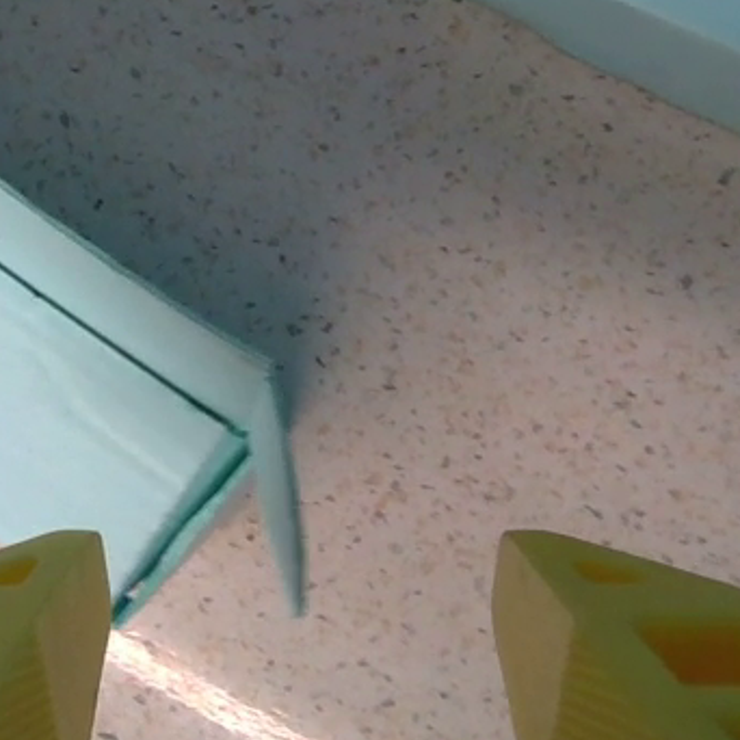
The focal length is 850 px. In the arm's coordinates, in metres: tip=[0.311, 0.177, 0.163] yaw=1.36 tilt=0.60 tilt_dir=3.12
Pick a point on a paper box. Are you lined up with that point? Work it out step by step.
Paper box: pixel (27, 377)
Where the gripper would land if lowered straight down: (365, 445)
Gap right in the image ≈ -0.053 m
Gap up in the image ≈ 0.021 m
Image right, in the arm's axes = (cos(yaw), sin(yaw)) = (cos(1.36), sin(1.36)) = (0.209, 0.978)
Image up, in the arm's axes = (-sin(yaw), cos(yaw)) = (-0.978, 0.209)
Move = gap right · image right + gap up · image up = -0.053 · (0.209, 0.978) + 0.021 · (-0.978, 0.209) = (-0.032, -0.047) m
Goal = tip + move = (0.311, 0.177) + (-0.032, -0.047) = (0.279, 0.130) m
Distance to move = √((-0.032)² + (-0.047)²) = 0.057 m
Lined up (within 0.02 m)? 0.057 ≥ 0.02, so no
